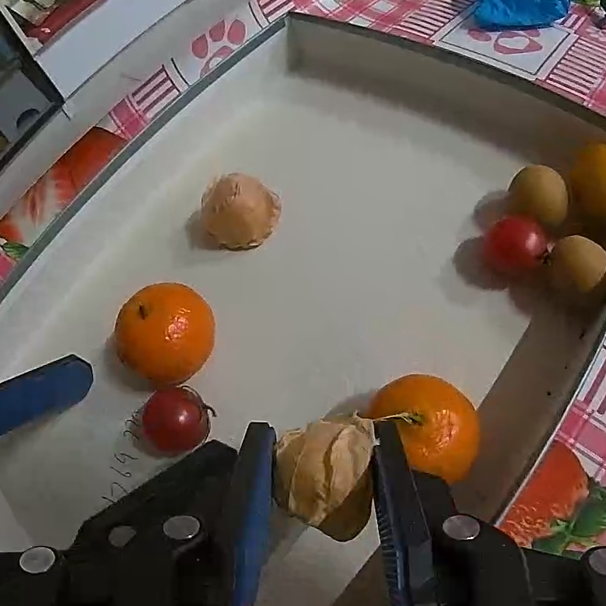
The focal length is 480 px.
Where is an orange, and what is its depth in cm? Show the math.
Position in the image: (164, 326)
Edges: (136, 371), (195, 292)
Apparent size = √((195 − 136)² + (371 − 292)²) = 99 px
Actual size ≈ 3.5 cm
Distance = focal length × actual size / apparent size = 480 × 3.5 / 99 = 17.0 cm
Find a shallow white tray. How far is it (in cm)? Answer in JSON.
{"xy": [389, 147], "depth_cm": 21.2}
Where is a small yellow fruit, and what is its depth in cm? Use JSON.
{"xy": [536, 193], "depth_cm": 16.2}
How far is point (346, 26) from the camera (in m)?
0.213
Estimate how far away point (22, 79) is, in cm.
107.0
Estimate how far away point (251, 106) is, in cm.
24.2
